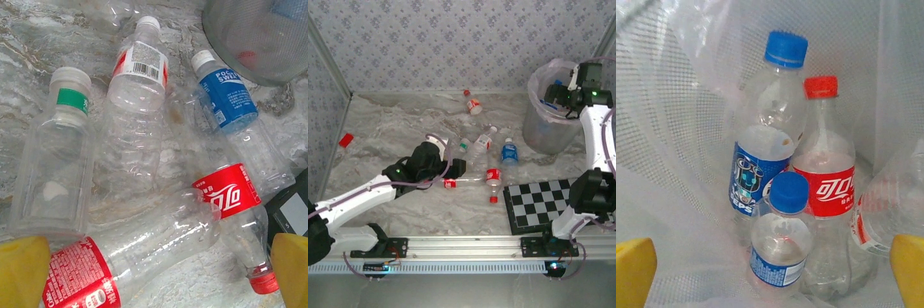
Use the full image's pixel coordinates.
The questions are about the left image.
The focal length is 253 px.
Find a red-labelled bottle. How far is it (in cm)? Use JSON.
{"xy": [236, 205], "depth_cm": 24.6}
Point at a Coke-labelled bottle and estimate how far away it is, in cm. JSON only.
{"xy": [140, 246], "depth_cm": 20.3}
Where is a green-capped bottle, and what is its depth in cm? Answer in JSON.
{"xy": [53, 174], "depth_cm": 19.9}
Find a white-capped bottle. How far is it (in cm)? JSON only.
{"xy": [137, 103], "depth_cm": 25.1}
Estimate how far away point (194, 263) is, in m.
0.27
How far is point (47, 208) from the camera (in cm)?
18.6
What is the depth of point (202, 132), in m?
0.34
